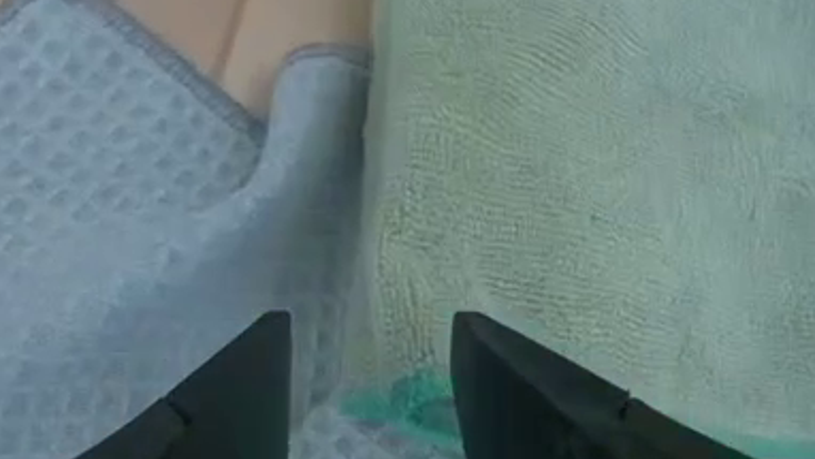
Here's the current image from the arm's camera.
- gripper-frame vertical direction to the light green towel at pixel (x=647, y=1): Up.
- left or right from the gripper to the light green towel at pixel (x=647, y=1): Right.
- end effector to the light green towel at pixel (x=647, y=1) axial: 12 cm.
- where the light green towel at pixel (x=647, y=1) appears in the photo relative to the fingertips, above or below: Above.
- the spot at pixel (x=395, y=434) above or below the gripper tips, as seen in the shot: Below.
